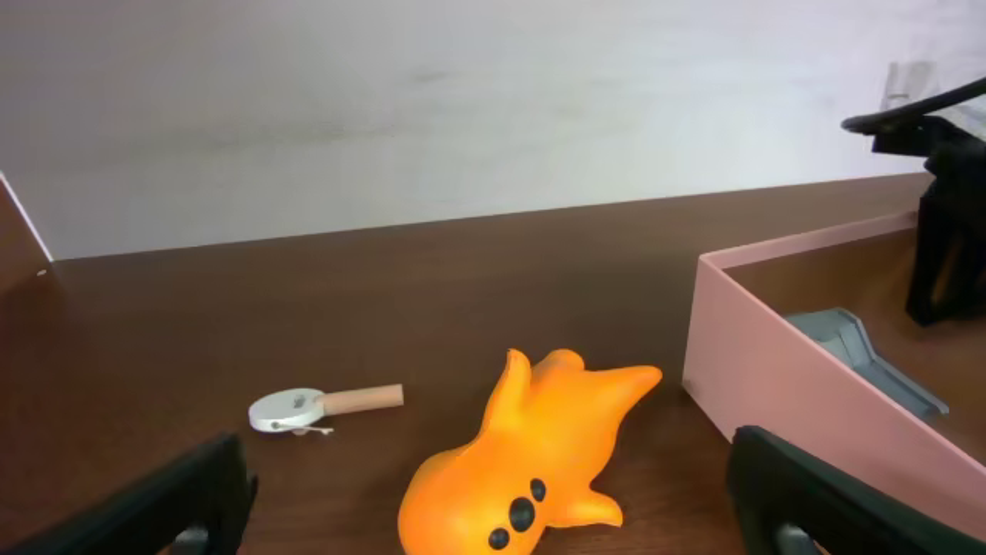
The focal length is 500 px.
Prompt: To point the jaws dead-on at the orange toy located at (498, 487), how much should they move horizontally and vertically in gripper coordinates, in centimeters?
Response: right 0.2, down 10.2

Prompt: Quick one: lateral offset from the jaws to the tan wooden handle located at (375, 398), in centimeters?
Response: left 8.1

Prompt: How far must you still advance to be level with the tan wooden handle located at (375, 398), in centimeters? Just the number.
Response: 19.9

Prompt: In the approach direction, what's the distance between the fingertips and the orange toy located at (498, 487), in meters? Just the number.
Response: 0.082

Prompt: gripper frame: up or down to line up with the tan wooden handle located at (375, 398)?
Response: down

